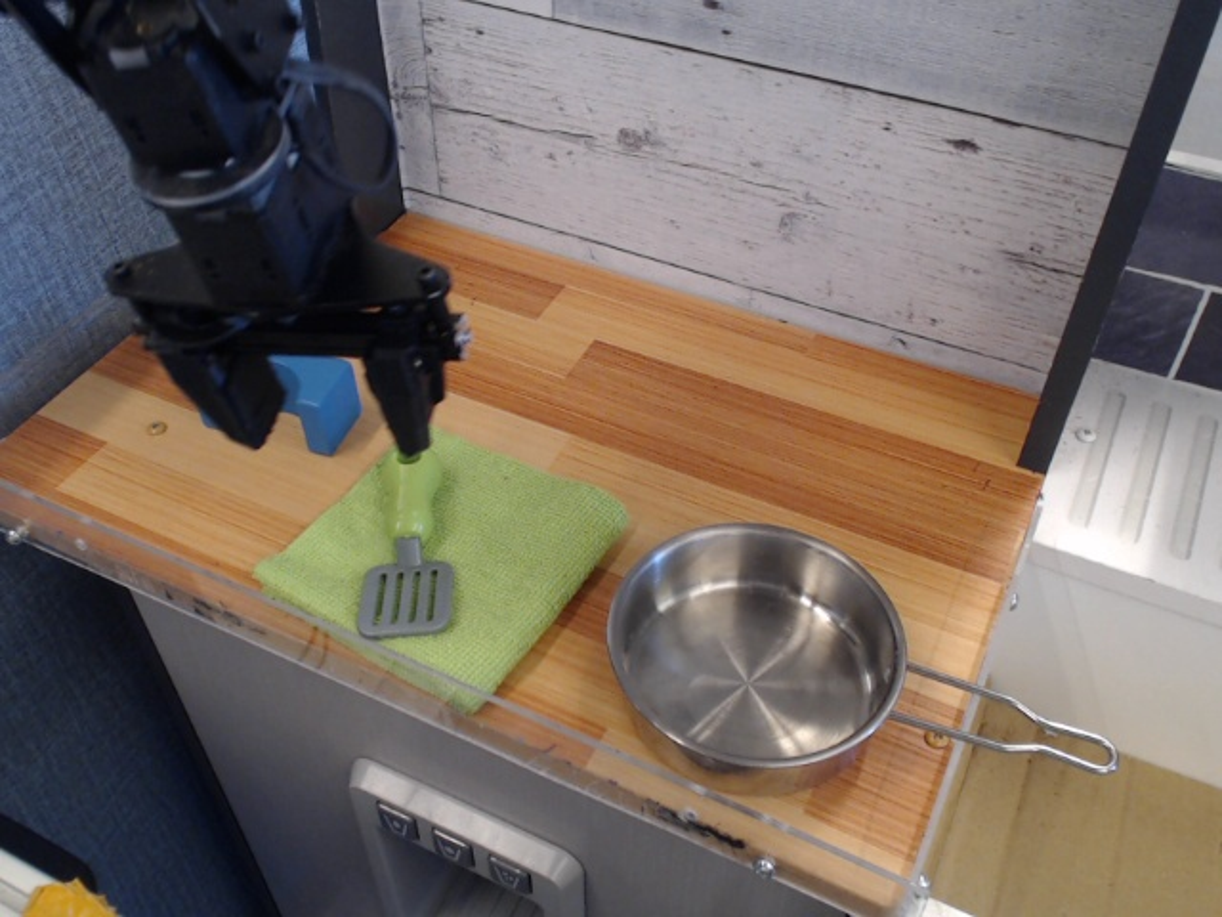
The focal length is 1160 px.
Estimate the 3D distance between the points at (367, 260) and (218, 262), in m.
0.040
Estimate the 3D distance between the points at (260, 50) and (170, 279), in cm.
8.5
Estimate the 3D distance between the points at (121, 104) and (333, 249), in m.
0.073
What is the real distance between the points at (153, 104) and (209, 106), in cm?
1.3
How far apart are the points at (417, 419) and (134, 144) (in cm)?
10.9
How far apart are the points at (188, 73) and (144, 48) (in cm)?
1.0
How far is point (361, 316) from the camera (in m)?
0.336
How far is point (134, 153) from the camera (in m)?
0.278
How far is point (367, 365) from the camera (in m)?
0.327
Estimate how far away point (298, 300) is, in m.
0.314
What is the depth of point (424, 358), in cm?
33.4
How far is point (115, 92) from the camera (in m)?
0.264
